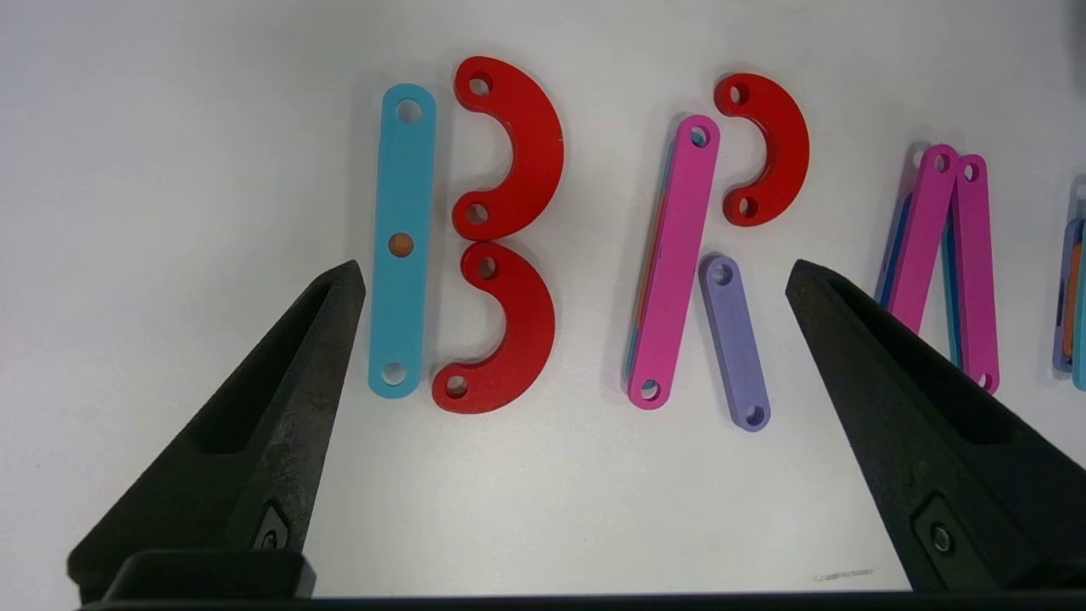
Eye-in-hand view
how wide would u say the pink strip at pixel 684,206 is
Just about 0.8 inches.
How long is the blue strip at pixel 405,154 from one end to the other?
My estimate is 4.7 inches.
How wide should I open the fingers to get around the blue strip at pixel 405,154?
Approximately 0.8 inches.
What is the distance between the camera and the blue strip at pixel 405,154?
8.1 inches or so.
